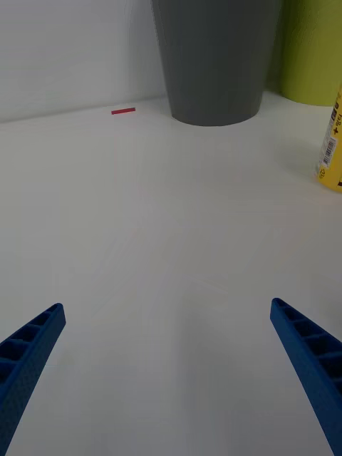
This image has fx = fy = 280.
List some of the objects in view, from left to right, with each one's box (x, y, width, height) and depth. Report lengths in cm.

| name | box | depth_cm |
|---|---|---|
| red strip | [111, 108, 24, 7] | 52.8 |
| dark gray pot | [152, 0, 129, 126] | 37.1 |

